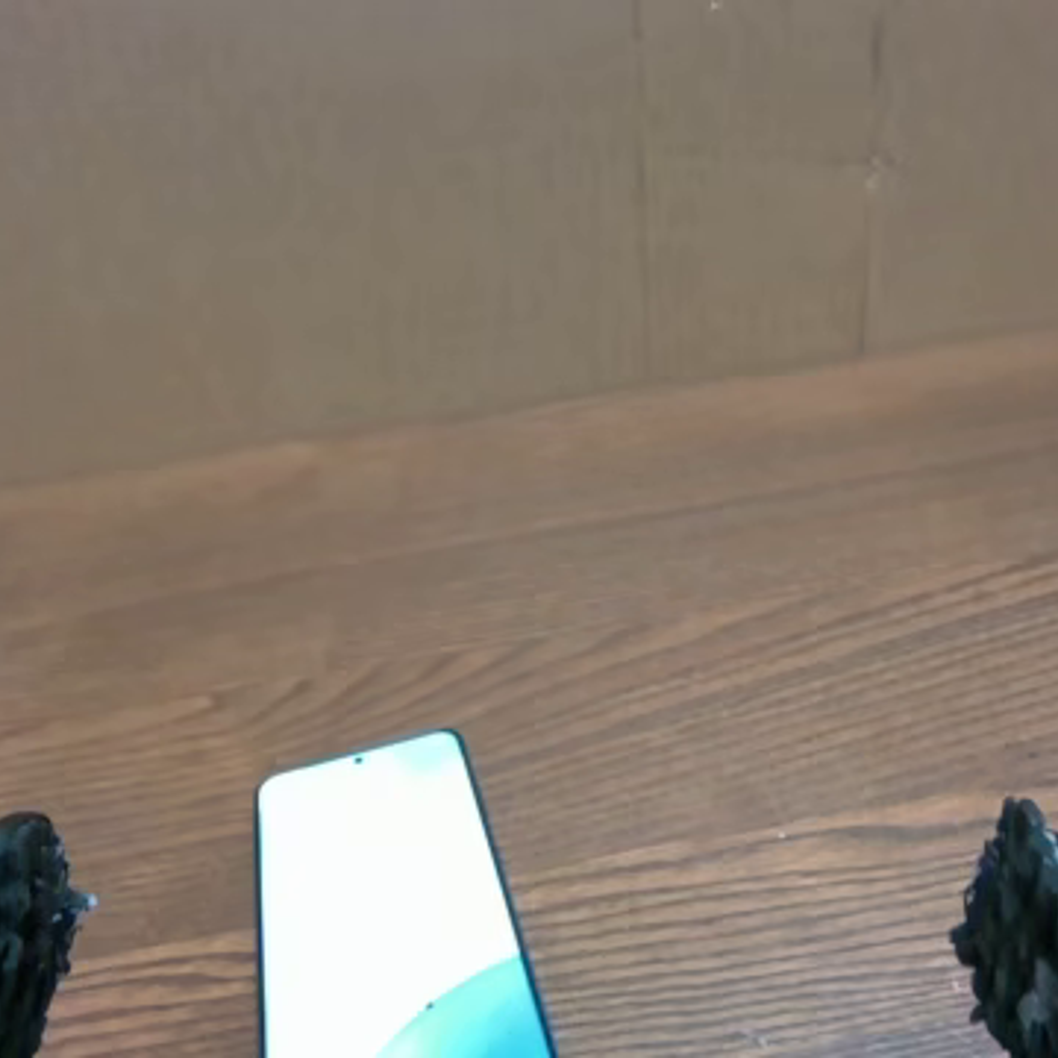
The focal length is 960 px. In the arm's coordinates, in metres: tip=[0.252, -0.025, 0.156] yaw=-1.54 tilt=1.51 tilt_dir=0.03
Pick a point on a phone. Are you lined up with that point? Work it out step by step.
Phone: at (380, 900)
Spot straight below the gripper: below the image
Offset right in the image ≈ -0.061 m
Offset up in the image ≈ 0.129 m
Image right, in the arm's axes = (cos(yaw), sin(yaw)) = (cos(-1.54), sin(-1.54)) = (0.031, -1.000)
Image up, in the arm's axes = (-sin(yaw), cos(yaw)) = (1.000, 0.031)
Move = offset right × image right + offset up × image up = -0.061 × (0.031, -1.000) + 0.129 × (1.000, 0.031) = (0.127, 0.065) m
Target = tip + move = (0.252, -0.025) + (0.127, 0.065) = (0.379, 0.040) m
Length of the move = √(0.127² + 0.065²) = 0.143 m
Lined up (within 0.02 m)? 0.143 ≥ 0.02, so no
